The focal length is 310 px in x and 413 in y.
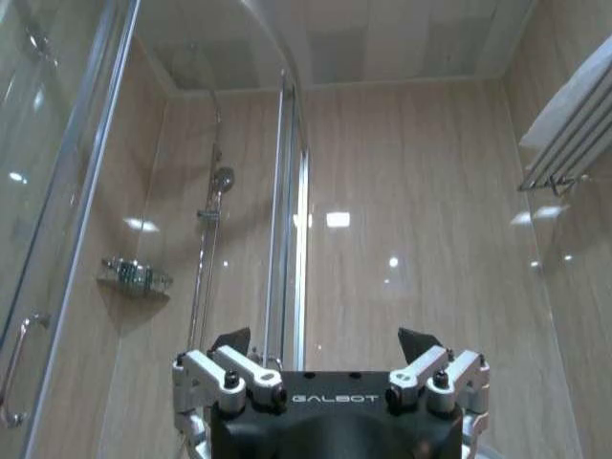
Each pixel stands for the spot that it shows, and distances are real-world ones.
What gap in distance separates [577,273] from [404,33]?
1109 millimetres

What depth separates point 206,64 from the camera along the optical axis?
4.759ft

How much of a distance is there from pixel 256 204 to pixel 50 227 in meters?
1.007

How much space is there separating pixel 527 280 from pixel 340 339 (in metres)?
0.882

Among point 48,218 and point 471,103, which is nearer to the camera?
point 48,218

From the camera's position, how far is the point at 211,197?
1.649 meters

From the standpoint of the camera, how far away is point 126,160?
1549mm

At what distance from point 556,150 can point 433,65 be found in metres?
0.802

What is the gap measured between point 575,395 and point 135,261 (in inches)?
78.90

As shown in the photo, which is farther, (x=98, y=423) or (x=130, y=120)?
(x=130, y=120)

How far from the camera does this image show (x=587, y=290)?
3.907ft

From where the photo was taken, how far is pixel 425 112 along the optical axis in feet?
5.663

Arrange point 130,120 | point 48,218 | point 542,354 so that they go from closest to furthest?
point 48,218 → point 542,354 → point 130,120

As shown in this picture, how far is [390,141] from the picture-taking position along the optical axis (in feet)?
5.542

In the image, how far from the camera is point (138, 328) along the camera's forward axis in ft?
4.848

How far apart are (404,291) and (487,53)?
3.496 feet

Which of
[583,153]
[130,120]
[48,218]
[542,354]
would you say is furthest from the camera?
[130,120]

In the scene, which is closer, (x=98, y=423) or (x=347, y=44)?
(x=98, y=423)

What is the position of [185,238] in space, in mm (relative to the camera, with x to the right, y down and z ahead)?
(-630, 25, 1609)

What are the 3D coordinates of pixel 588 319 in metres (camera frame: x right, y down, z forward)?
(1.076, 0.253, 1.184)

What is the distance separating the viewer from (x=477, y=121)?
66.28 inches

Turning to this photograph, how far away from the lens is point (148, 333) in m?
1.468

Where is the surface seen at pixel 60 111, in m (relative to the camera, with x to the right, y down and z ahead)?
(-0.911, -0.333, 1.152)
